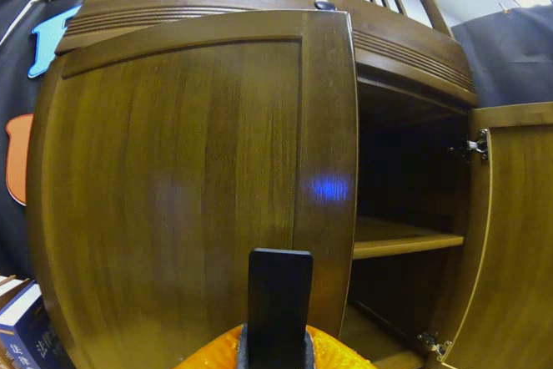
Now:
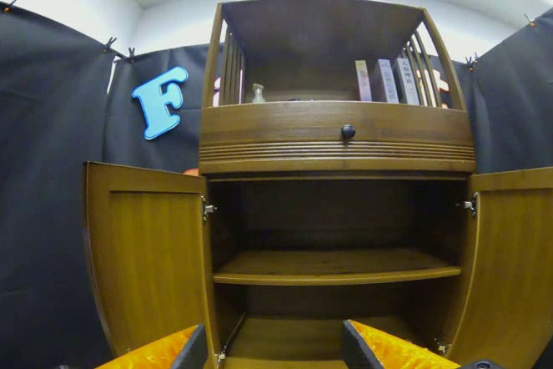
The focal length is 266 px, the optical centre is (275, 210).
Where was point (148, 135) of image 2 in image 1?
[31, 73]
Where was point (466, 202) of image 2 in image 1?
[470, 143]
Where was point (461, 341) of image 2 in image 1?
[468, 335]
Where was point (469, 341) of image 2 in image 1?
[481, 335]
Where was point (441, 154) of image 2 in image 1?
[440, 72]
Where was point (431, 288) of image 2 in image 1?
[400, 269]
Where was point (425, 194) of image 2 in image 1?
[383, 149]
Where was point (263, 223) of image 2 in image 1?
hidden
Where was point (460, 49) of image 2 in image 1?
hidden
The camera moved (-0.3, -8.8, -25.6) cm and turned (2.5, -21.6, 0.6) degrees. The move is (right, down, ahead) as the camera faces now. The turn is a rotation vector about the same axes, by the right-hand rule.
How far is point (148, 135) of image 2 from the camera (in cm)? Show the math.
Match in image 1: (31, 73)
Lens distortion: too large to triangulate
Depth by eye ≈ 97.2 cm
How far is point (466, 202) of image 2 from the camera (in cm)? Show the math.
Match in image 1: (470, 143)
Lens distortion: too large to triangulate
Depth by eye ≈ 44.6 cm
